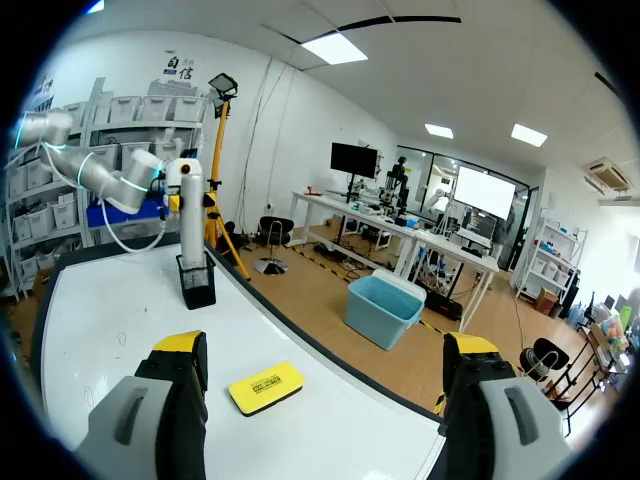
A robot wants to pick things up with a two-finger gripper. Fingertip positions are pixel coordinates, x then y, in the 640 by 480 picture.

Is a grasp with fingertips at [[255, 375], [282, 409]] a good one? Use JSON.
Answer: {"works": true}

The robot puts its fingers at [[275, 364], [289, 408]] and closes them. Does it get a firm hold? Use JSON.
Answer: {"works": true}

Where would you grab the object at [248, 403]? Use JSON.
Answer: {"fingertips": [[257, 371], [284, 412]]}

